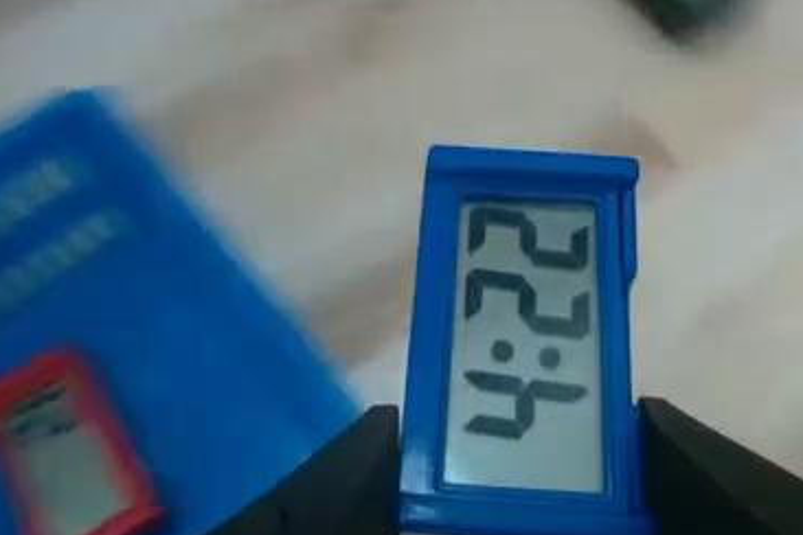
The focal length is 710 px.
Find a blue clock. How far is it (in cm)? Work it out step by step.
Location: (523, 444)
Opposite edges: (410, 344), (627, 354)
Size in pixels = √((627 − 410)² + (354 − 344)²) = 217 px
Actual size ≈ 3.3 cm
Distance from the camera = focal length × actual size ÷ size in pixels = 710 × 3.3 ÷ 217 = 10.8 cm
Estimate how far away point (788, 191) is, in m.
0.253
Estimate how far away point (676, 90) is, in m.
0.269
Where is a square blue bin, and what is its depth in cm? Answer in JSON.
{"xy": [40, 251], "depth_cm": 22.2}
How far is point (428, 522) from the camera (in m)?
0.096
